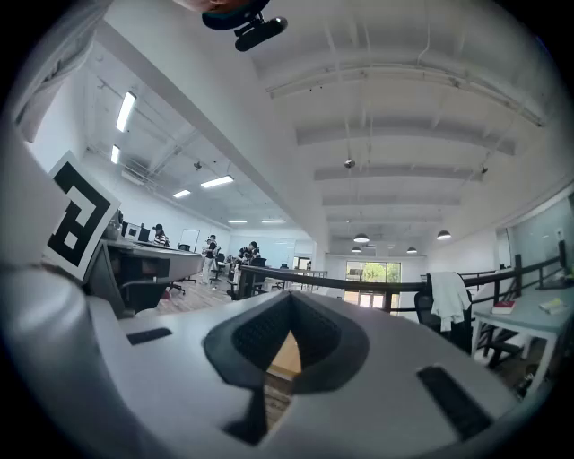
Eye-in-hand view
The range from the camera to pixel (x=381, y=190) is 387 cm.
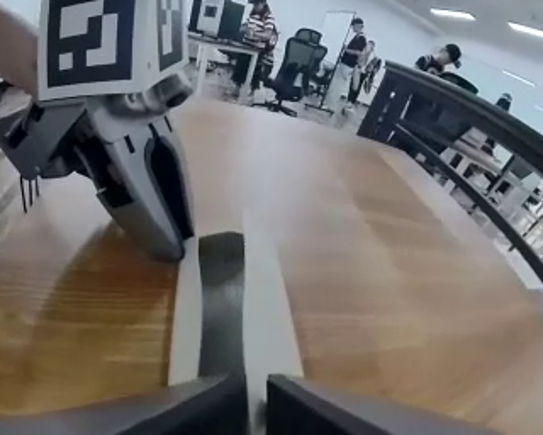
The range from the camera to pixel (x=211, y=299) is 16 cm.
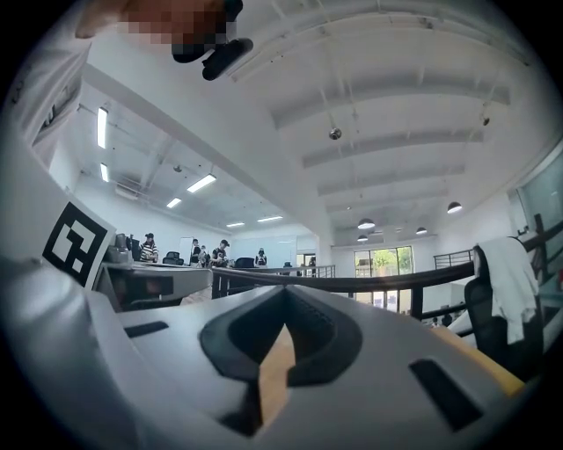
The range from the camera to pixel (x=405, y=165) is 296 cm.
